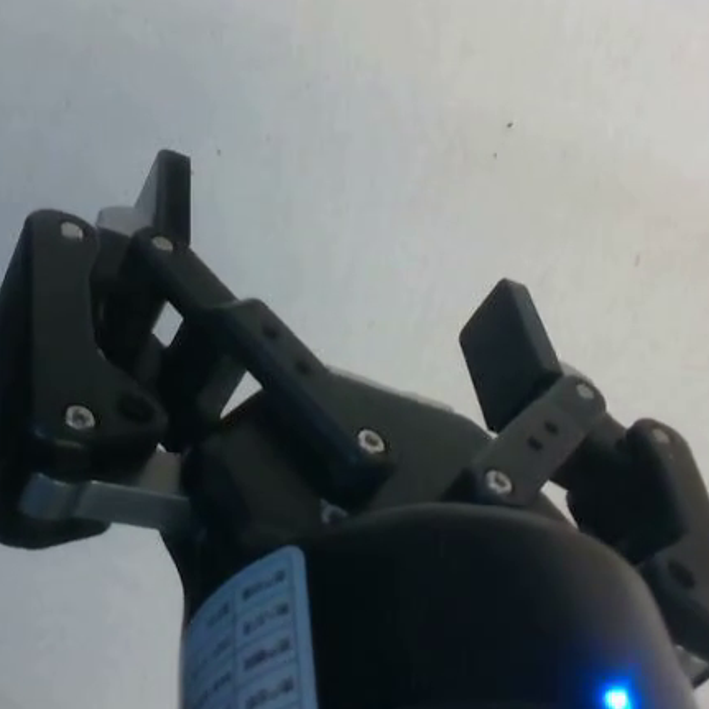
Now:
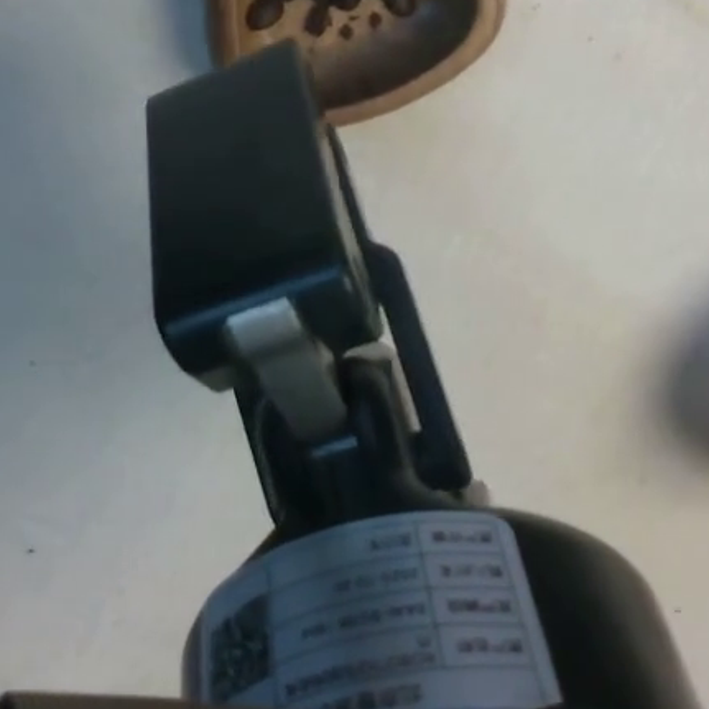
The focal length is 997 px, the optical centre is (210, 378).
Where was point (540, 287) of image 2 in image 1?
[681, 14]
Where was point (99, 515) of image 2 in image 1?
[293, 295]
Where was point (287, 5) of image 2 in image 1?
out of view
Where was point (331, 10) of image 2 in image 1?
out of view
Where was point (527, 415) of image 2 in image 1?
[694, 157]
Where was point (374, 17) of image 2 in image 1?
out of view
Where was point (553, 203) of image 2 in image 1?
out of view
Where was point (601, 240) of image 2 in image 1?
out of view
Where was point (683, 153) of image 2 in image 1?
out of view
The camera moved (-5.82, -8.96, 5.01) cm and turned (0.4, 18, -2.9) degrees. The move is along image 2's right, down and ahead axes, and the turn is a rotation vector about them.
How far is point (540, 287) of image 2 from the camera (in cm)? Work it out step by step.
Same point in image 1: (681, 14)
Lens distortion: small
Corrected for the turn = (681, 14) rotated by (-0.4, -18, 2.9) degrees = (352, 69)
Parallax in y = 69 - 287 = -218 px
Pixels from centre = 69 - 378 = -309 px
Depth = (focal length · move down - pixels from centre · move ahead) / parallax = (997 · (-8.96) - (-309) · 5.01) / (-218) = (-8933.12 - (-1548.09)) / (-218) = -7385.03 / (-218) = 33.9 cm
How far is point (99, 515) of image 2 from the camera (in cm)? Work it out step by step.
Same point in image 1: (293, 295)
Lens distortion: small
Corrected for the turn = (293, 295) rotated by (-0.4, -18, 2.9) degrees = (-20, 297)
Parallax in y = 297 - 515 = -218 px
Pixels from centre = 297 - 378 = -81 px
Depth = (focal length · move down - pixels from centre · move ahead) / parallax = (997 · (-8.96) - (-81) · 5.01) / (-218) = (-8933.12 - (-405.81)) / (-218) = -8527.31 / (-218) = 39.1 cm
